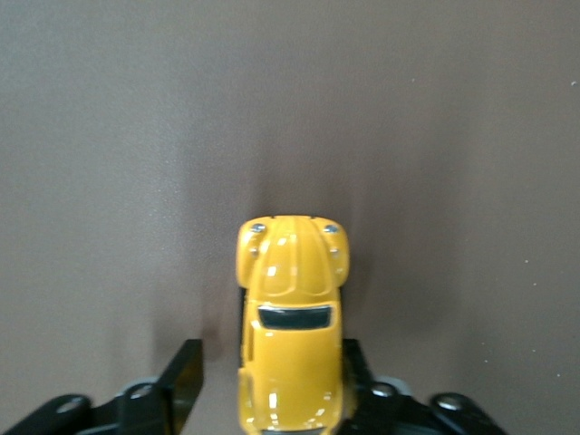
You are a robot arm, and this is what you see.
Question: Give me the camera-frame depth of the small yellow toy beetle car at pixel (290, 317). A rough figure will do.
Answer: 13 centimetres

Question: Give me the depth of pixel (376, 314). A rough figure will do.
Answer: 17 centimetres

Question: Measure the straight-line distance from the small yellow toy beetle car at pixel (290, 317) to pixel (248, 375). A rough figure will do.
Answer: 3 centimetres

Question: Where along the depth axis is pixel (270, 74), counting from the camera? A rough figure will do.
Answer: 16 centimetres

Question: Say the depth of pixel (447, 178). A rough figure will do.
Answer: 17 centimetres

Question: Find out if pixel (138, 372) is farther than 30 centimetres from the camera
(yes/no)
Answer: No

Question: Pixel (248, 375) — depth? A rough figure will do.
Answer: 14 centimetres

